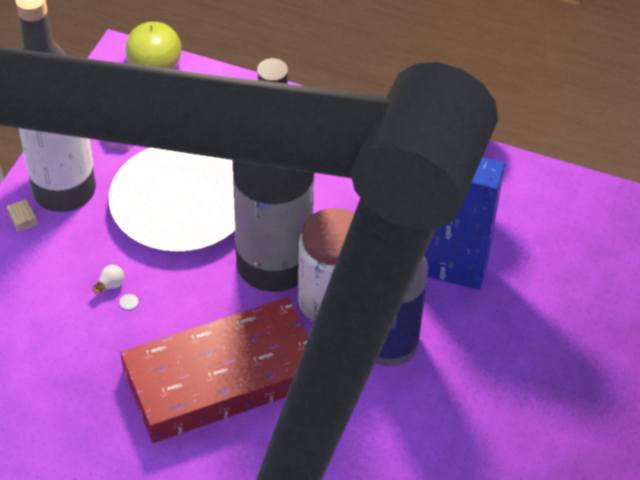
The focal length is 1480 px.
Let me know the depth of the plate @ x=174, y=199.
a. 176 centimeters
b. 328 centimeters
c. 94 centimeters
a. 176 centimeters
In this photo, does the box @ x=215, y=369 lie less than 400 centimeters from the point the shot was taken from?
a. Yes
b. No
a. Yes
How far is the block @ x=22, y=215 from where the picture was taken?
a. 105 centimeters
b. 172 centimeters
b. 172 centimeters
